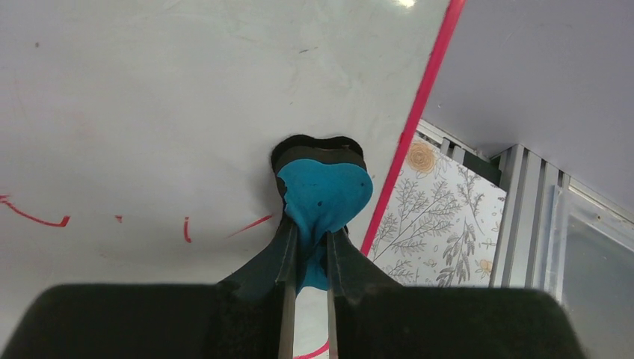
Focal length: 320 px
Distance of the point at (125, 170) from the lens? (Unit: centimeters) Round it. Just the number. 13
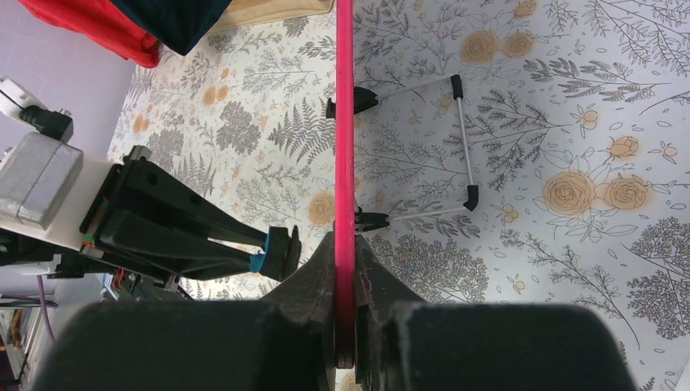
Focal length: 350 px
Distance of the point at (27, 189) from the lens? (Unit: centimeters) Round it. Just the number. 18
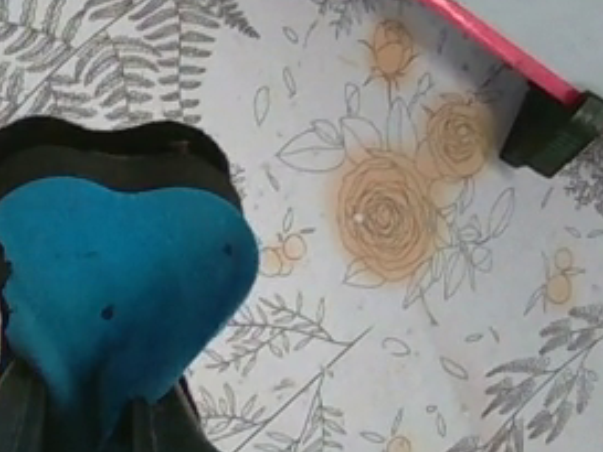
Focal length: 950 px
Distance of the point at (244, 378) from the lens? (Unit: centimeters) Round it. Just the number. 29
